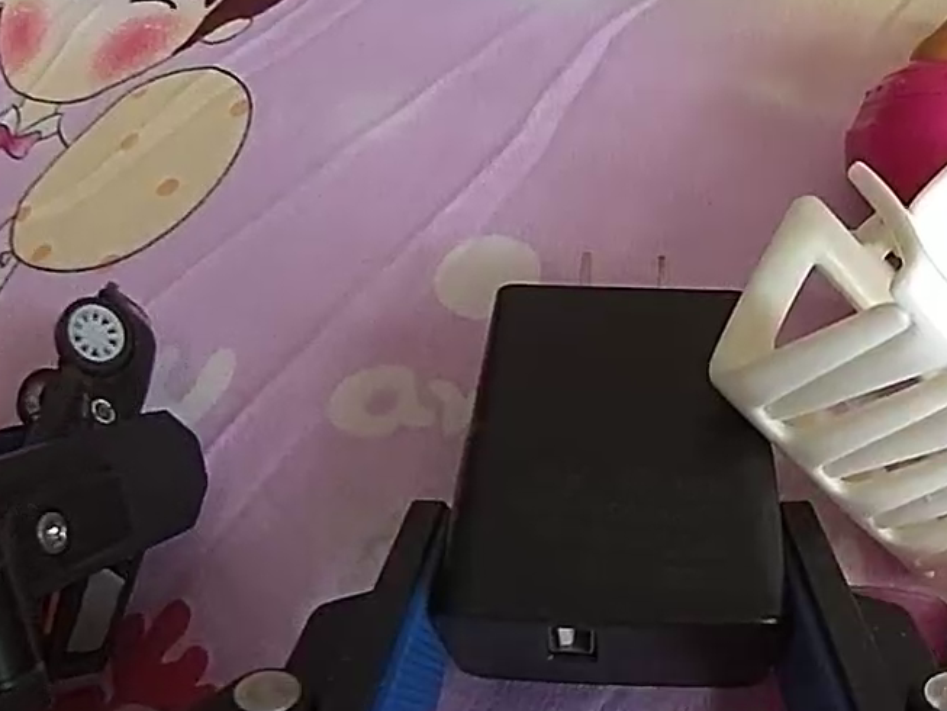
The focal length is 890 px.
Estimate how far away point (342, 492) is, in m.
0.135
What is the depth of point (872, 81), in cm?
18.1
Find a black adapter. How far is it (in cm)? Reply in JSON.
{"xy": [612, 534], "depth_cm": 10.2}
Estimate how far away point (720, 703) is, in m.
0.112
